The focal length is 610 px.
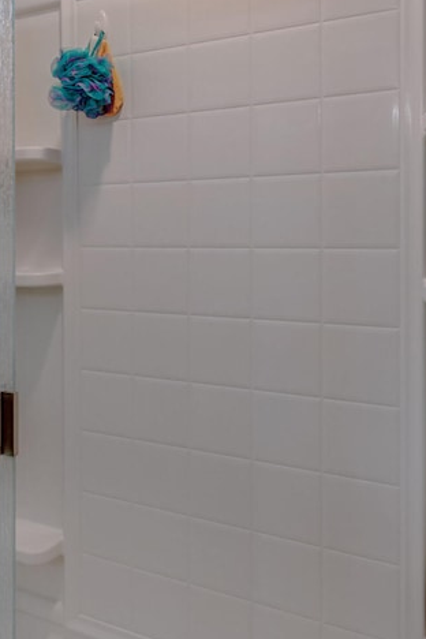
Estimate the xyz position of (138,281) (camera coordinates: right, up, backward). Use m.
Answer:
(-0.17, 0.09, -1.43)

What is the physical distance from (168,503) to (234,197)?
2.29 feet

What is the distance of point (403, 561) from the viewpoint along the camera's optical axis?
1.23m

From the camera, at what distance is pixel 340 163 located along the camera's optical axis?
118 centimetres

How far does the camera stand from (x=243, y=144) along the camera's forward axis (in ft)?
4.16

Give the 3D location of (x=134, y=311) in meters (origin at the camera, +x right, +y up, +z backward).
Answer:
(-0.18, 0.02, -1.44)

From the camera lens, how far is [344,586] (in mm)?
1290

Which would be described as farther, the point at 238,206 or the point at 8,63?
the point at 238,206

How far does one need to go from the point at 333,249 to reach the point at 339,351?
20cm

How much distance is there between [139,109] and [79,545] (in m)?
1.05

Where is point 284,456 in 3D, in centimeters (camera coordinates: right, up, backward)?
(15, -27, -132)

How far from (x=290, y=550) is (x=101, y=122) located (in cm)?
103

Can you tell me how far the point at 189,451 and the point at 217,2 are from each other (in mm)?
986

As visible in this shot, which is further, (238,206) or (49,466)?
(49,466)

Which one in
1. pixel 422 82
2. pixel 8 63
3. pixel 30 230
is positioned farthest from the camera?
pixel 30 230

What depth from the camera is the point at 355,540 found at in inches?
49.8

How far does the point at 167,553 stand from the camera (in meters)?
1.47

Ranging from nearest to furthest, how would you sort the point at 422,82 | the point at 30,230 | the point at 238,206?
the point at 422,82
the point at 238,206
the point at 30,230

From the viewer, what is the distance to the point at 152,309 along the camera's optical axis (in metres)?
1.42

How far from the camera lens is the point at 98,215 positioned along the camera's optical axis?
1.45 meters

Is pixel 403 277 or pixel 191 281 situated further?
pixel 191 281

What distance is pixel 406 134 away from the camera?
1116mm

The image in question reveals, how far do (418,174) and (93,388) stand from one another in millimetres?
891
